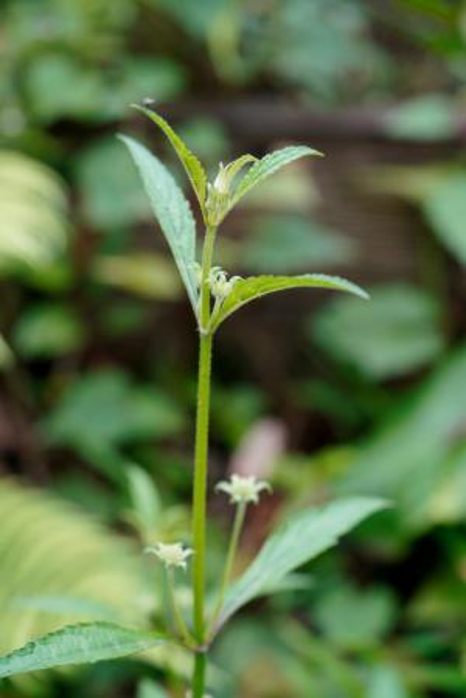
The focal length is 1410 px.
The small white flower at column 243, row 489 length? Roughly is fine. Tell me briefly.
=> Best guess, 12 mm.
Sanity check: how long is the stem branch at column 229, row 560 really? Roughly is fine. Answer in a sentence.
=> I'd say 29 mm.
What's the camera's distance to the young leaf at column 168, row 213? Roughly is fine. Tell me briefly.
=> 301 mm from the camera.
